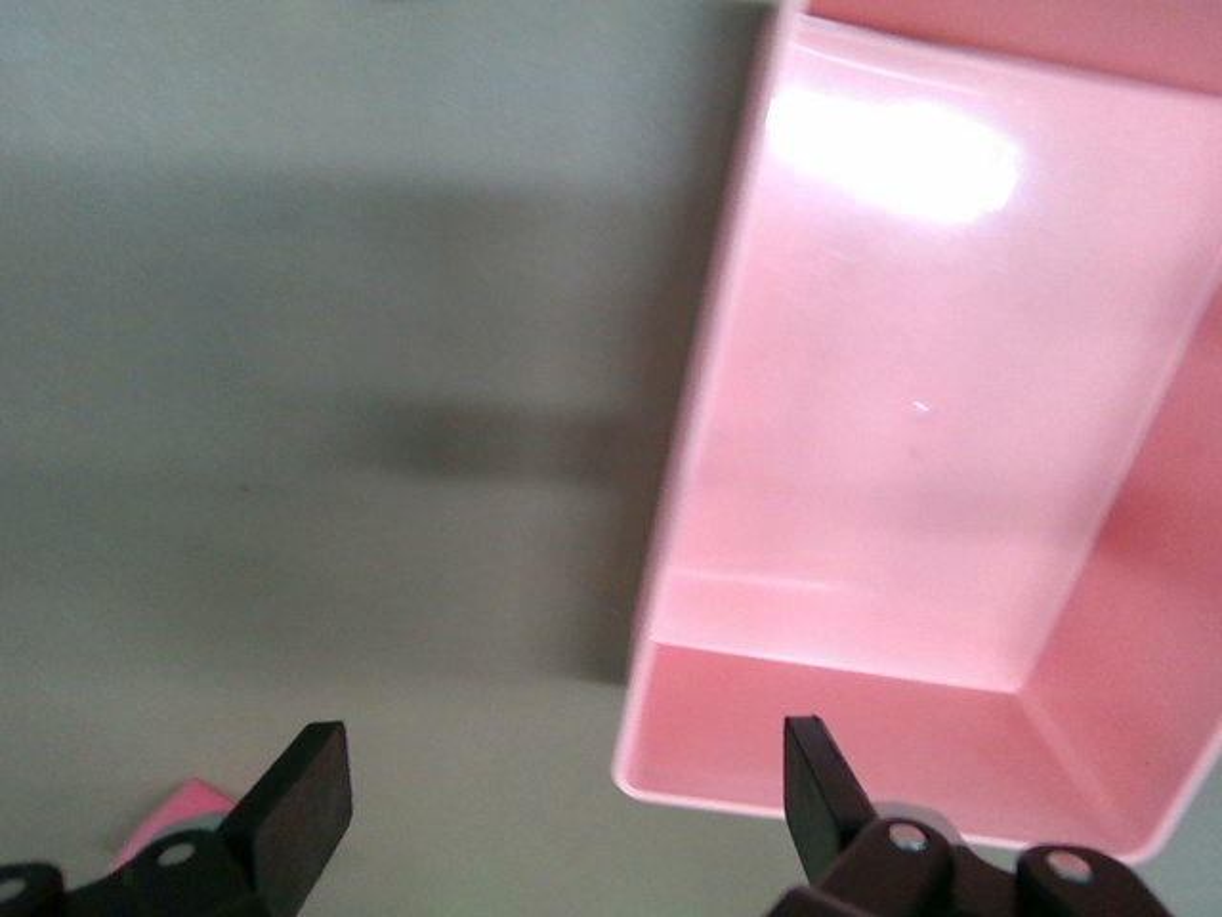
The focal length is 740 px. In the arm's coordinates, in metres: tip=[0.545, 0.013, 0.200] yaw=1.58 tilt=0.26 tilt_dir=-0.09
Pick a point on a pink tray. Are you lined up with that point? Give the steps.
Pink tray: pixel (940, 533)
Spot straight below the gripper: (598, 432)
Gap right in the picture ≈ 0.171 m
Gap up in the picture ≈ -0.055 m
Picture right, in the arm's axes = (cos(yaw), sin(yaw)) = (cos(1.58), sin(1.58)) = (-0.009, 1.000)
Picture up, in the arm's axes = (-sin(yaw), cos(yaw)) = (-1.000, -0.009)
Move = gap right · picture right + gap up · picture up = 0.171 · (-0.009, 1.000) + (-0.055) · (-1.000, -0.009) = (0.053, 0.171) m
New position = tip + move = (0.545, 0.013) + (0.053, 0.171) = (0.598, 0.184) m
Length of the move = √(0.053² + 0.171²) = 0.179 m
Lined up (within 0.02 m)? 0.179 ≥ 0.02, so no
